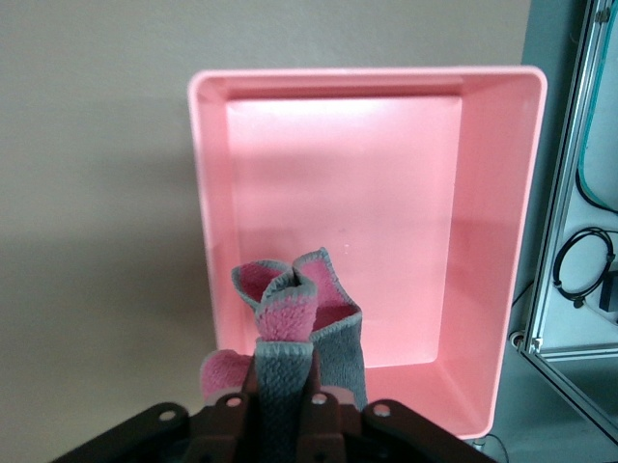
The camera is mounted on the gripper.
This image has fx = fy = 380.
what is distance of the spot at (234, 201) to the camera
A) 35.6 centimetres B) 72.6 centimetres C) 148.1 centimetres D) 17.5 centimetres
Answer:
A
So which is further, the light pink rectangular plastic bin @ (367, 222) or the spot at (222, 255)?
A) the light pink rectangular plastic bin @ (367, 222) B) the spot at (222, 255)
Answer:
A
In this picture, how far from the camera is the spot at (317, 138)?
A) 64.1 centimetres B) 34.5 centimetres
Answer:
B
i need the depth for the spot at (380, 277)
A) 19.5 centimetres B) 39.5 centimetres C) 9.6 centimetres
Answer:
B
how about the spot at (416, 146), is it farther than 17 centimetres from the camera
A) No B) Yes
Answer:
B
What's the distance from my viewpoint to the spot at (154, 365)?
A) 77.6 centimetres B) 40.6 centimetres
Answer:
B
